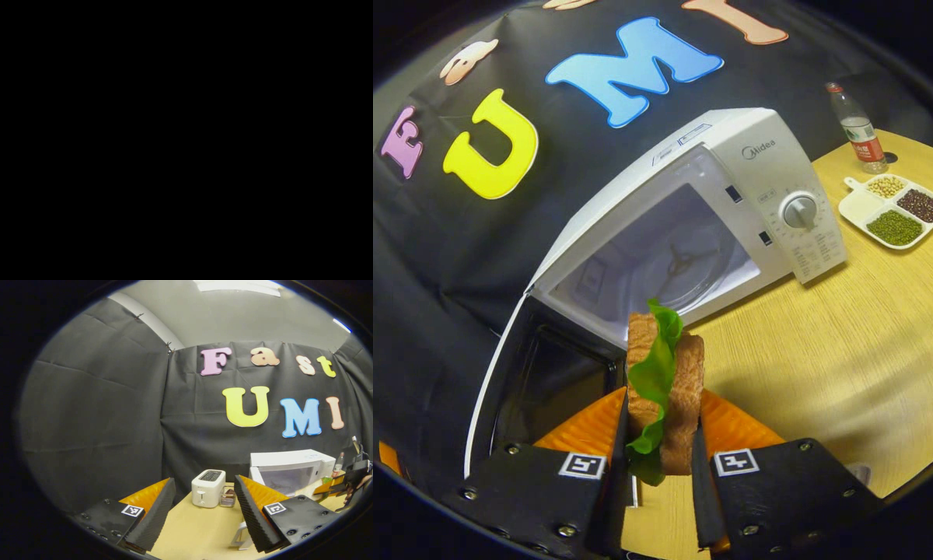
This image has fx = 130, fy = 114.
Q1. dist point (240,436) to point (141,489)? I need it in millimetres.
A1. about 812 mm

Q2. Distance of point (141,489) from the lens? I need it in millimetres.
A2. about 687 mm

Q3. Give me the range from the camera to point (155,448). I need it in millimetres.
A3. about 898 mm

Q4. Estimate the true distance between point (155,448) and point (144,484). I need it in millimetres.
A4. about 318 mm

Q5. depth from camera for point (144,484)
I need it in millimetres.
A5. about 725 mm

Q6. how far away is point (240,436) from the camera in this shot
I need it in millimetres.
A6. about 787 mm

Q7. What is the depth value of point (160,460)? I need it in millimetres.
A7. about 922 mm

